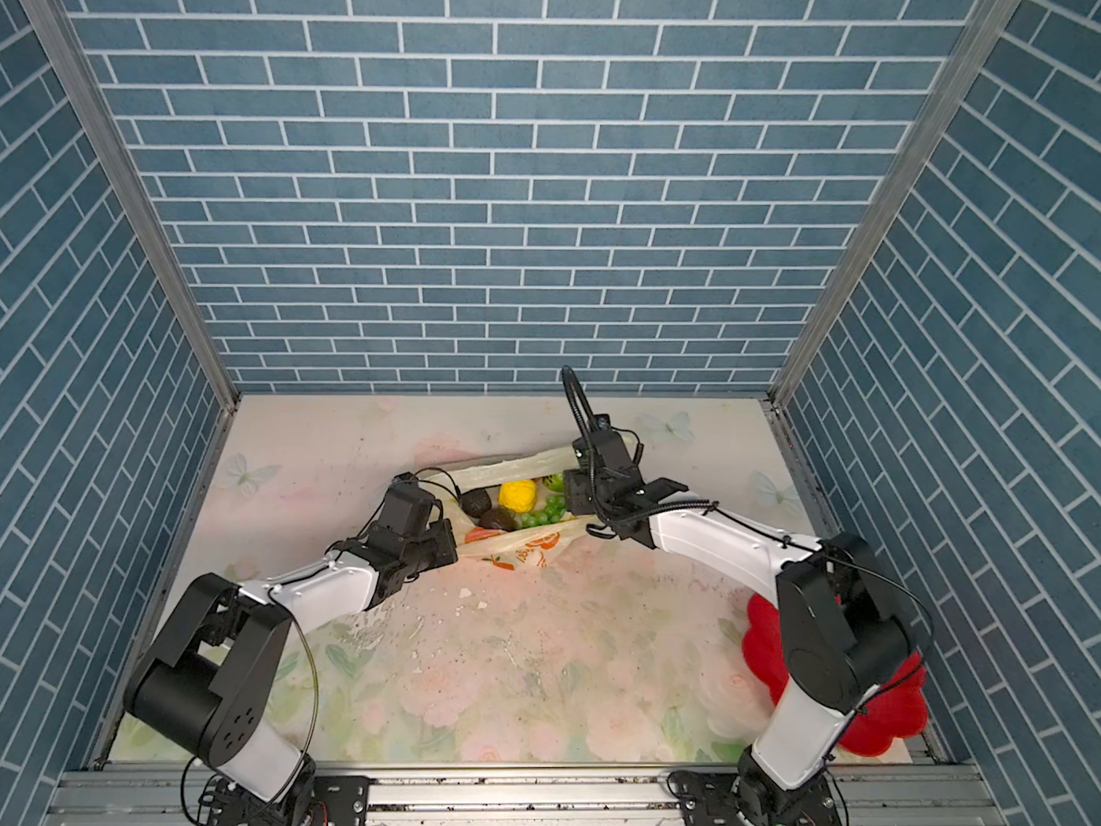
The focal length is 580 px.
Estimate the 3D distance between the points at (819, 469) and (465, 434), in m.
0.710
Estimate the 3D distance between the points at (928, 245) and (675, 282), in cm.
37.0
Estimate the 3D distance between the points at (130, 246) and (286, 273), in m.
0.242
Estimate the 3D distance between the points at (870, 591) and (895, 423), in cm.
56.2
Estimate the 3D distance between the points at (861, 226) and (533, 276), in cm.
55.2
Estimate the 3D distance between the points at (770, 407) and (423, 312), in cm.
77.4
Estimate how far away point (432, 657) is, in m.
0.881
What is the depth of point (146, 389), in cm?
97.4
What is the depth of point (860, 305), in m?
1.022
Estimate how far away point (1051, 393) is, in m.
0.677
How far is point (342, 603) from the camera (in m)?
0.612
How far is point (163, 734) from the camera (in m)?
0.456
